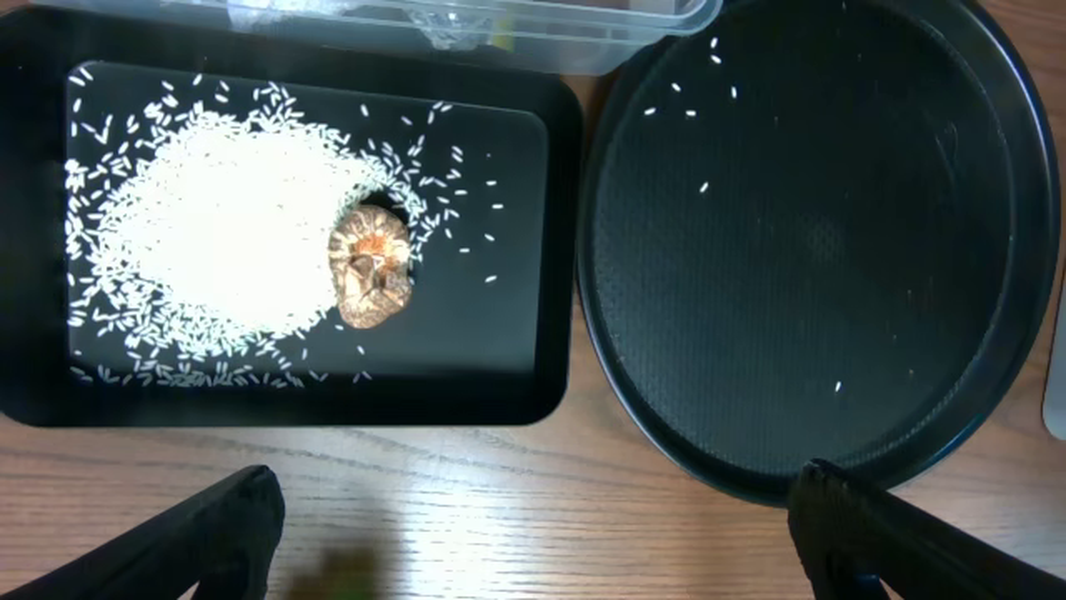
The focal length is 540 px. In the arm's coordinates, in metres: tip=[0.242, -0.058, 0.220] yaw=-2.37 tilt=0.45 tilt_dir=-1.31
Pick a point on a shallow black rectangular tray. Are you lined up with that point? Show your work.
Shallow black rectangular tray: at (468, 360)
Where the gripper would land: (446, 330)
Error right in the image ≈ 0.013 m
Error up in the image ≈ -0.018 m
Image right, in the arm's axes = (cos(yaw), sin(yaw)) = (cos(-2.37), sin(-2.37)) = (-0.717, -0.697)
Image up, in the arm's axes = (-sin(yaw), cos(yaw)) = (0.697, -0.717)
Move = error right × image right + error up × image up = 0.013 × (-0.717, -0.697) + (-0.018) × (0.697, -0.717) = (-0.022, 0.004) m
Goal = tip + move = (0.242, -0.058) + (-0.022, 0.004) = (0.220, -0.054) m
Distance to move = √((-0.022)² + 0.004²) = 0.022 m
Lined up (within 0.02 m)? 0.022 ≥ 0.02, so no
